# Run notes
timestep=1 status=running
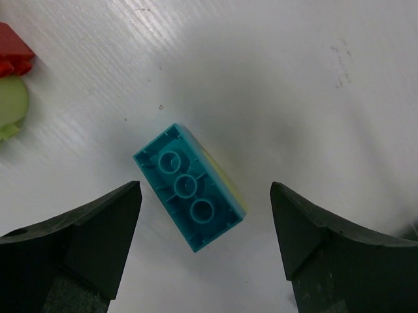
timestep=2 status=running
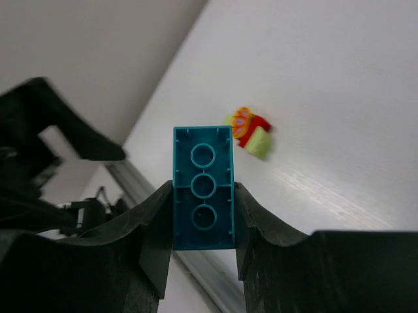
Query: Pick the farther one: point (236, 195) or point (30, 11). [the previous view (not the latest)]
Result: point (236, 195)
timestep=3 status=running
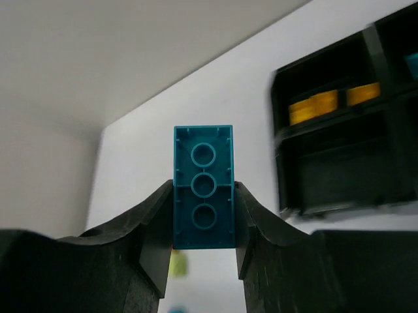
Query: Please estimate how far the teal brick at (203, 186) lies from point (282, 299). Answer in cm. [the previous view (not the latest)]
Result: 8.5 cm
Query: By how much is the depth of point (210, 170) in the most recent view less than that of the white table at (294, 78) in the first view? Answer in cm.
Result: 2.2 cm
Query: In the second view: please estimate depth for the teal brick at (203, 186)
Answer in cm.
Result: 13.4 cm
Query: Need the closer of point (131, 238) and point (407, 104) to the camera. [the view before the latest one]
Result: point (131, 238)
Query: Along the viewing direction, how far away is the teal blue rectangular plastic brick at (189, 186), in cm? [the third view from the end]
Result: 14.1 cm
